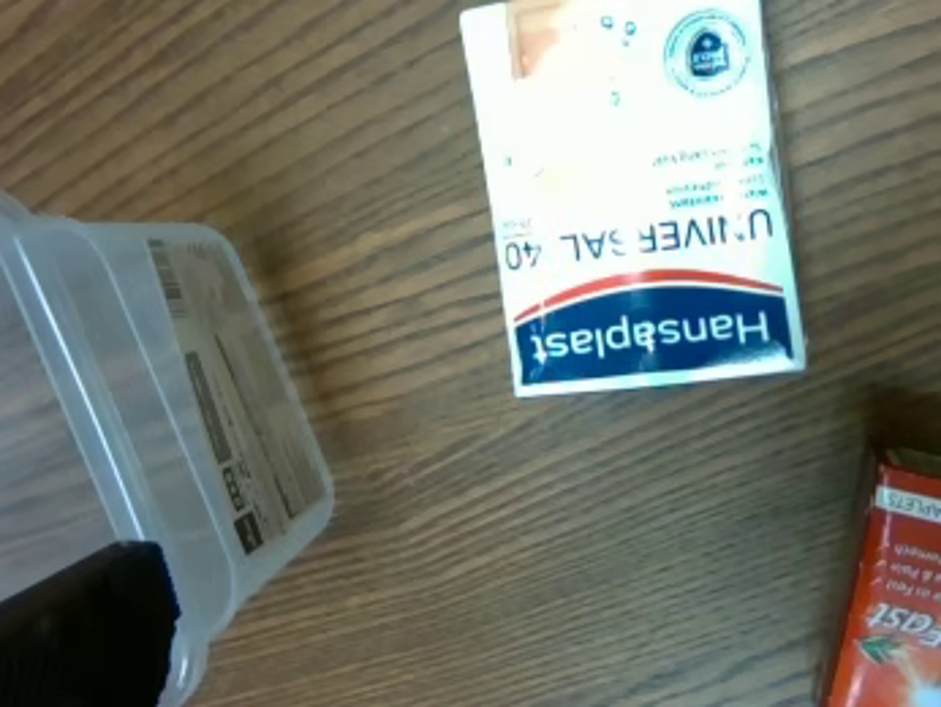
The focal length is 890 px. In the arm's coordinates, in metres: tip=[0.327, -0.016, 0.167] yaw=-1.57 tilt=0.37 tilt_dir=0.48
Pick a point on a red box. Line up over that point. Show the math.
Red box: at (923, 705)
Going straight down, the gripper lands at: (677, 350)
Error right in the image ≈ 0.068 m
Error up in the image ≈ -0.095 m
Image right, in the arm's axes = (cos(yaw), sin(yaw)) = (cos(-1.57), sin(-1.57)) = (0.001, -1.000)
Image up, in the arm's axes = (-sin(yaw), cos(yaw)) = (1.000, 0.001)
Move = error right · image right + error up · image up = 0.068 · (0.001, -1.000) + (-0.095) · (1.000, 0.001) = (-0.095, -0.068) m
New position = tip + move = (0.327, -0.016) + (-0.095, -0.068) = (0.232, -0.084) m
Length of the move = √((-0.095)² + (-0.068)²) = 0.117 m
Lined up already (within 0.02 m)? 0.117 ≥ 0.02, so no
